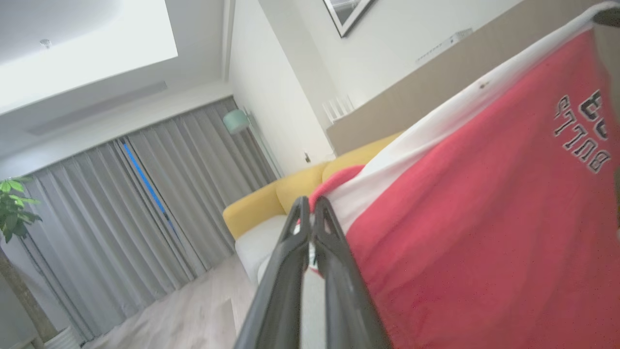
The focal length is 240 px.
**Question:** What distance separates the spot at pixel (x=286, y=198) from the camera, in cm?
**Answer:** Approx. 228.4 cm.

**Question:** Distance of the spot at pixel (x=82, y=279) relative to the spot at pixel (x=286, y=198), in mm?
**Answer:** Approx. 2628 mm.

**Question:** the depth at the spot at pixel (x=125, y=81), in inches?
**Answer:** Approx. 96.9 in.

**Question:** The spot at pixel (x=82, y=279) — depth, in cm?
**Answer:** Approx. 262.4 cm.

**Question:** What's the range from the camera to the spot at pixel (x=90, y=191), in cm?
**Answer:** Approx. 275.1 cm.

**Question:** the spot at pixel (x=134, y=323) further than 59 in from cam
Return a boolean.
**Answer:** True

